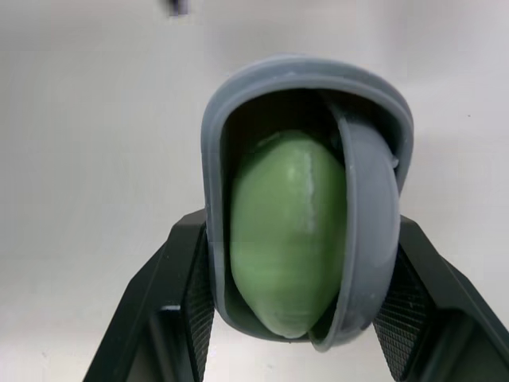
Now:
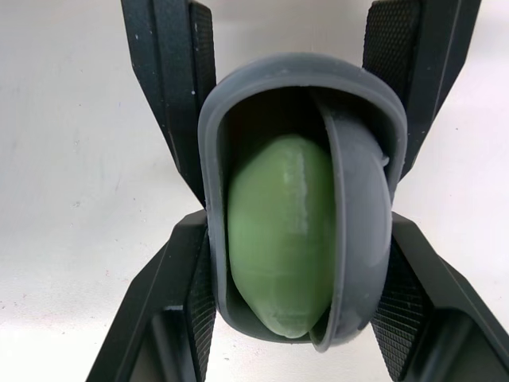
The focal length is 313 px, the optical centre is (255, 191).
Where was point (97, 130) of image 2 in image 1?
[130, 152]
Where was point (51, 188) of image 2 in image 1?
[94, 208]
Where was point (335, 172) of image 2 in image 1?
moved
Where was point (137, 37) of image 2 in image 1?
moved
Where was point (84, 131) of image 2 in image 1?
[120, 155]
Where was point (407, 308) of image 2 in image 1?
on the gripper
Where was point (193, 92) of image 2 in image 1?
moved
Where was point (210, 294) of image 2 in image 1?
on the gripper
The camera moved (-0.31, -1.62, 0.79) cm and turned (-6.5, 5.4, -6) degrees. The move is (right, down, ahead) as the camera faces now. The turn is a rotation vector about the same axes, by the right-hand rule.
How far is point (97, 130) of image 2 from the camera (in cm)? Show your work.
Same point in image 1: (130, 152)
Lens distortion: small
Without the rotation = (130, 152) rotated by (6.5, -5.4, 6) degrees = (98, 97)
Parallax in y = 97 - 130 = -33 px
Pixels from centre = 97 - 191 = -94 px
Depth = (focal length × move down - pixels from centre × move ahead) / parallax = (313 × (-1.62) - (-94) × 0.79) / (-33) = (-507.06 - (-74.26)) / (-33) = -432.8 / (-33) = 13.1 cm
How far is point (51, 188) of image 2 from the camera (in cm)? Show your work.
Same point in image 1: (94, 208)
Lens distortion: small
Without the rotation = (94, 208) rotated by (6.5, -5.4, 6) degrees = (55, 153)
Parallax in y = 153 - 188 = -35 px
Pixels from centre = 153 - 191 = -38 px
Depth = (focal length × move down - pixels from centre × move ahead) / parallax = (313 × (-1.62) - (-38) × 0.79) / (-35) = (-507.06 - (-30.02)) / (-35) = -477.04 / (-35) = 13.6 cm
